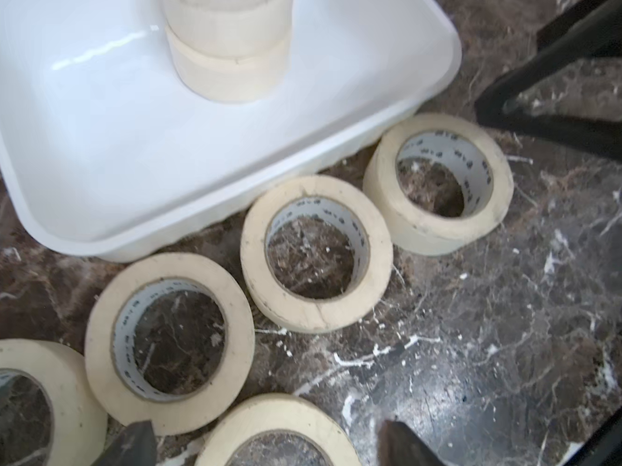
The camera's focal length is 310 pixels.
viewer distance to the shallow white glossy storage box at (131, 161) (cm)	29.1
the roll at (323, 198) lateral offset from the jaws (cm)	4.6 to the right
the tape at (441, 138) left/right from fingers (cm)	15.6 to the right
jaw alignment to the shallow white glossy storage box (cm)	12.5 to the left, 3.2 up
